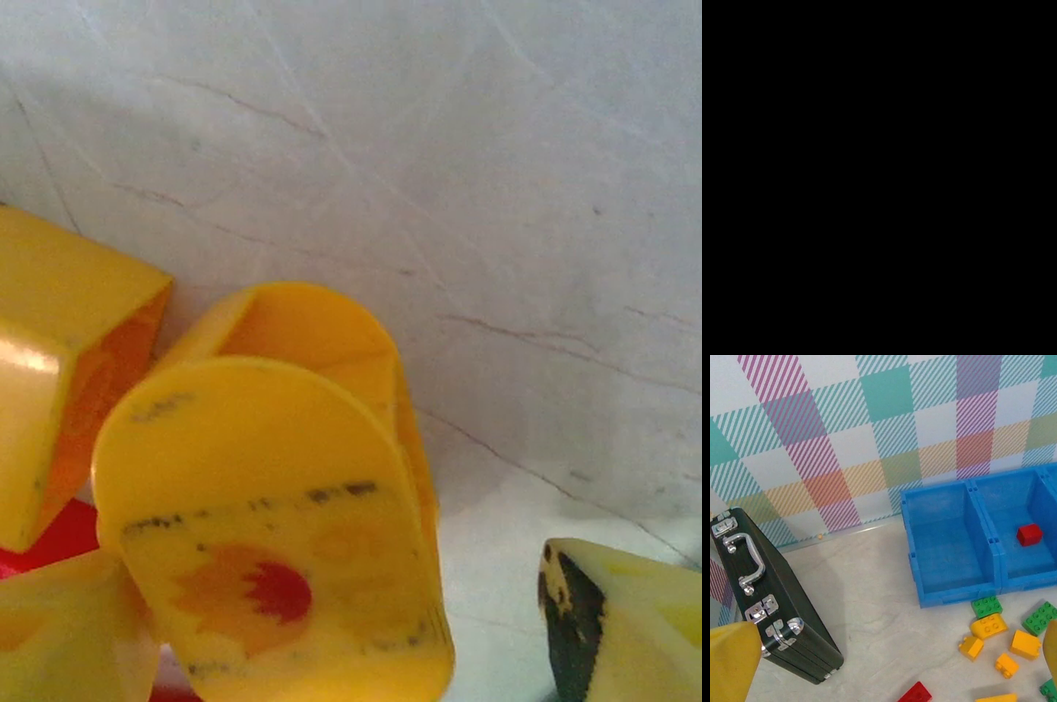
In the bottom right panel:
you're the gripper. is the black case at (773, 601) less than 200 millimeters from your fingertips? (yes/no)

no

